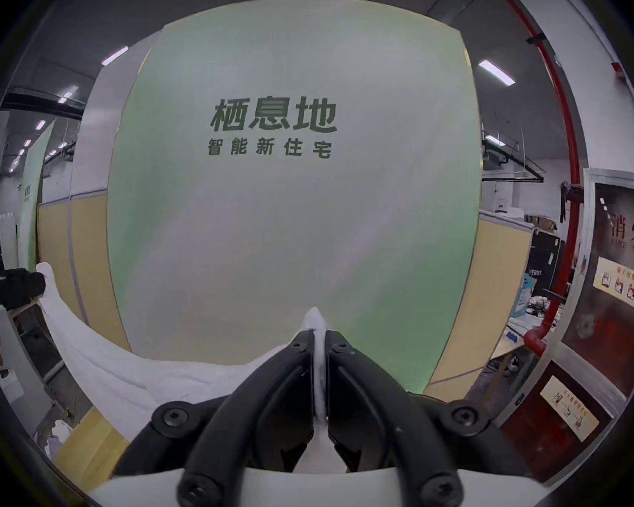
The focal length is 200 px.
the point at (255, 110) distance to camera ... 389 mm
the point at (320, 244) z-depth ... 453 mm
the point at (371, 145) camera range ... 408 mm
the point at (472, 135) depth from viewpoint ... 385 mm
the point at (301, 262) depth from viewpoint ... 461 mm
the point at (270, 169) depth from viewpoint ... 420 mm
